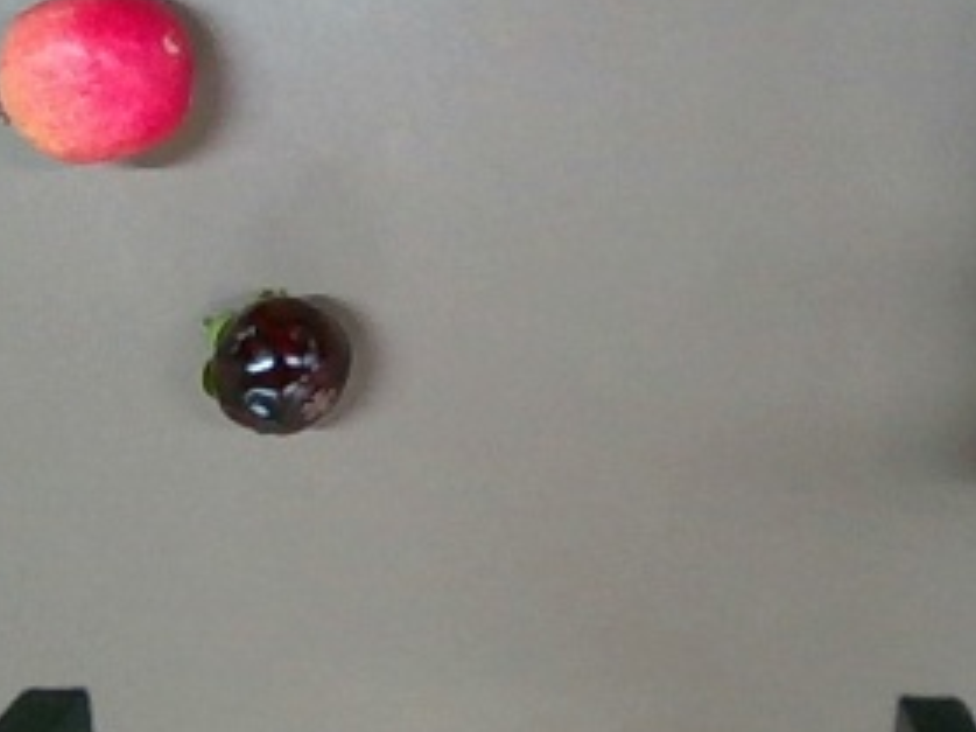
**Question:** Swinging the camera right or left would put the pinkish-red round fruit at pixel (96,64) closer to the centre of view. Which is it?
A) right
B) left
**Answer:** B) left

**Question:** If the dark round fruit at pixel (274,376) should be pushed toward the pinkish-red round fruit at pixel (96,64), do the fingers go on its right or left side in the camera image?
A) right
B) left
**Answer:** A) right

